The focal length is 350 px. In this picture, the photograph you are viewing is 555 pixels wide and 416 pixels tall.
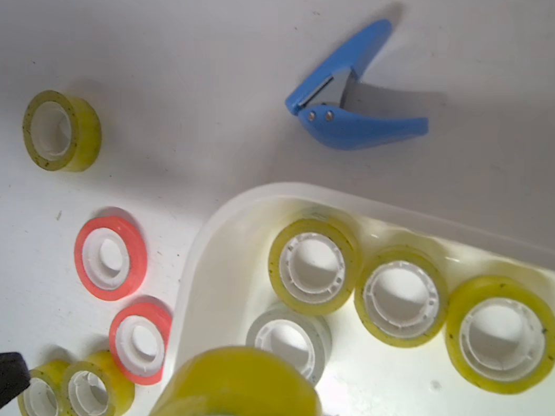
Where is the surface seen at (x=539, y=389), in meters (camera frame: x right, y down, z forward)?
(0.132, 0.086, 0.166)

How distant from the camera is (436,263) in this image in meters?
0.17

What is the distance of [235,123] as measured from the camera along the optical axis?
218 millimetres

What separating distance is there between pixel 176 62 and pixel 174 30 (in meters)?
0.02

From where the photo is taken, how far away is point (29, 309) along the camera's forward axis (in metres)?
0.28

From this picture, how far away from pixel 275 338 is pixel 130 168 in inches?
5.55

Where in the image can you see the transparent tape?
(227, 388)

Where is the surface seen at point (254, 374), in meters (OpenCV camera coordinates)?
(-0.005, 0.036, 0.081)

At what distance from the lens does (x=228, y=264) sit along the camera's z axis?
0.598ft

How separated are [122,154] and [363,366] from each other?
198 millimetres

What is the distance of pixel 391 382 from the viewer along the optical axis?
190 mm

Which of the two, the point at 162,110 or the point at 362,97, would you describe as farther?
the point at 162,110

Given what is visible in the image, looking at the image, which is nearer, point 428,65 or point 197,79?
point 428,65

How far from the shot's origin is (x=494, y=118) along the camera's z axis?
172 millimetres

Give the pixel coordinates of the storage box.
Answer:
(389, 214)

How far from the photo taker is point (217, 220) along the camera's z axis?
0.15 meters

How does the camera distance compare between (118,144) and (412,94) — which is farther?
(118,144)

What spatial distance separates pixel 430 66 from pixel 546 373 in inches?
5.80

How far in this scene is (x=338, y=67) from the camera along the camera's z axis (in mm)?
175
